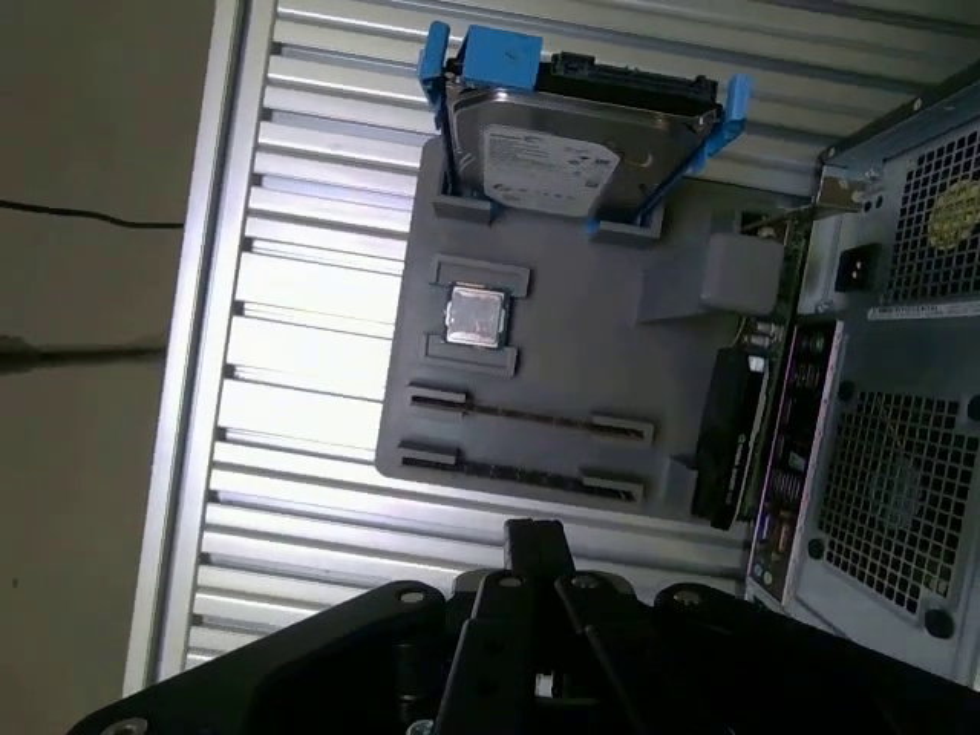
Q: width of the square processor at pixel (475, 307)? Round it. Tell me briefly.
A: Close to 3 centimeters.
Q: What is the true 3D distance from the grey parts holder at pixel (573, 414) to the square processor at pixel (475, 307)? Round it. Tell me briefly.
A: It comes to 9 centimeters.
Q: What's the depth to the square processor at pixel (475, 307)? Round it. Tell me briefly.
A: The camera is 35 centimeters from the square processor at pixel (475, 307).
